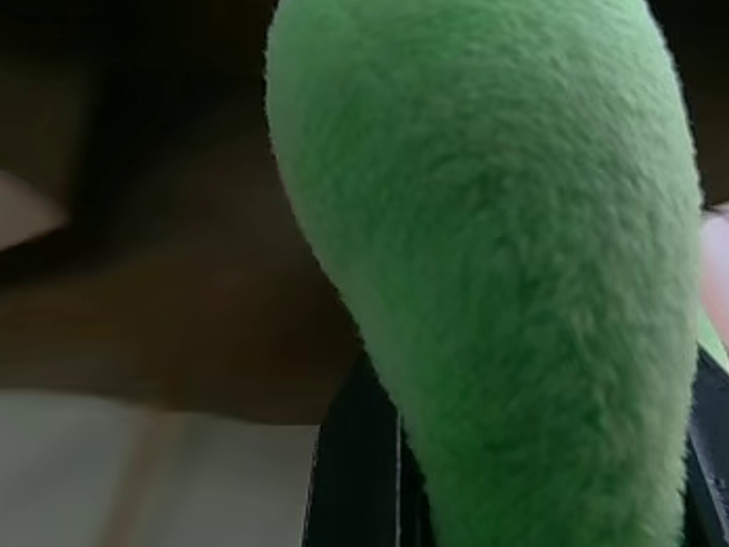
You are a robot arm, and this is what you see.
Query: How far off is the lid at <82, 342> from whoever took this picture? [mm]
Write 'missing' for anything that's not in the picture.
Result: missing
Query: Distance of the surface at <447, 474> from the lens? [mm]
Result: 62
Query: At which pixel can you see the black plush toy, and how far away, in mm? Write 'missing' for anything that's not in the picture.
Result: missing
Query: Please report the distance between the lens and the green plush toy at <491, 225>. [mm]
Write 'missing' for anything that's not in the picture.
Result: 55
